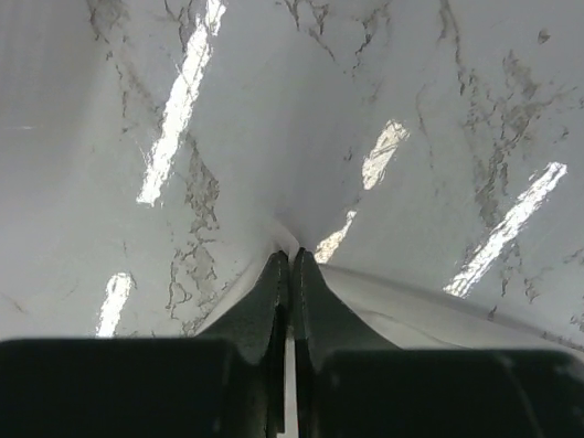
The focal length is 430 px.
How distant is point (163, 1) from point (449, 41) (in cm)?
7.8

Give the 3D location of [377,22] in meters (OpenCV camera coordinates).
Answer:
(0.023, -0.053, 0.115)

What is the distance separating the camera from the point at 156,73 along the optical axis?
0.404 ft

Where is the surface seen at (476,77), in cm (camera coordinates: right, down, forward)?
(5.3, -4.1, 12.2)

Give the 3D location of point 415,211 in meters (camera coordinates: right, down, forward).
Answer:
(0.041, -0.003, 0.144)

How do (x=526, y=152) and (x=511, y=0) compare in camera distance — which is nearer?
(x=511, y=0)

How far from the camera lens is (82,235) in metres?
0.15

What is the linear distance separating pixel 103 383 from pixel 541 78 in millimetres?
134

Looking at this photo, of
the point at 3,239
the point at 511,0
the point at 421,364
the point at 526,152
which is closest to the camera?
the point at 421,364

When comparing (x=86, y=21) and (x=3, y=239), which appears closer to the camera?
(x=86, y=21)

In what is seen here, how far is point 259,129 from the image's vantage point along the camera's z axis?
131mm

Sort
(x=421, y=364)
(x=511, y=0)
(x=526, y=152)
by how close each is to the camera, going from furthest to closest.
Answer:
1. (x=526, y=152)
2. (x=511, y=0)
3. (x=421, y=364)

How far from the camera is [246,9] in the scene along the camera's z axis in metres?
0.11

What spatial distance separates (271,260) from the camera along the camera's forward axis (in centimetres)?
13.5

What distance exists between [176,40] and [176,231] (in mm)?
63

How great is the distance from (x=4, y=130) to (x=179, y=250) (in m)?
0.07

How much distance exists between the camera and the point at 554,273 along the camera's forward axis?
0.511ft

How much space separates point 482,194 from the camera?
0.14 m

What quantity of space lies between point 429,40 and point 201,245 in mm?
98

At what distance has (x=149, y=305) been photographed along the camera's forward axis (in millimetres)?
167

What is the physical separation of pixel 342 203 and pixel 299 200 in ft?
0.05

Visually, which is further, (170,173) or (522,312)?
(522,312)

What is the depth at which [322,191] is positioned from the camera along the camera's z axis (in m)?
0.14
